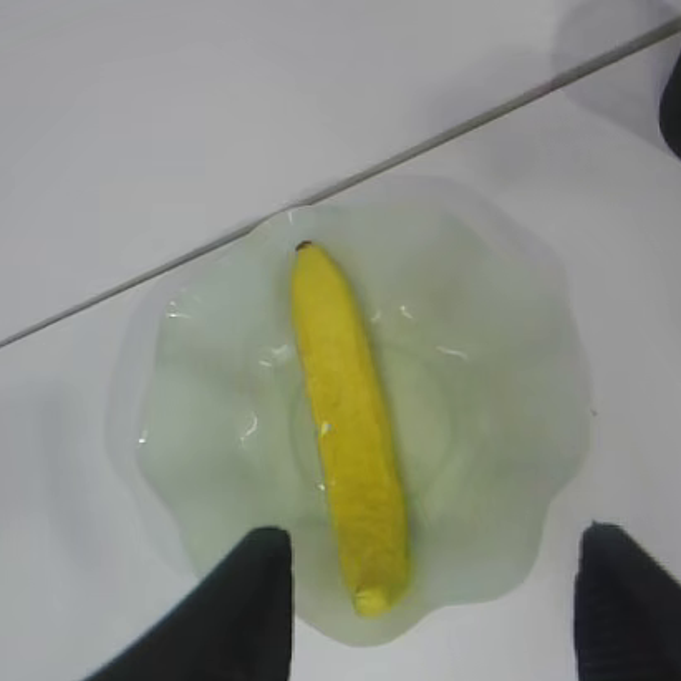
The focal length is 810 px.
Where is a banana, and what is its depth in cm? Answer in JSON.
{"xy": [363, 489], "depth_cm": 39.8}
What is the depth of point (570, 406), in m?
0.405
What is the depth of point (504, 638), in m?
0.420
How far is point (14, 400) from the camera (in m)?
0.464
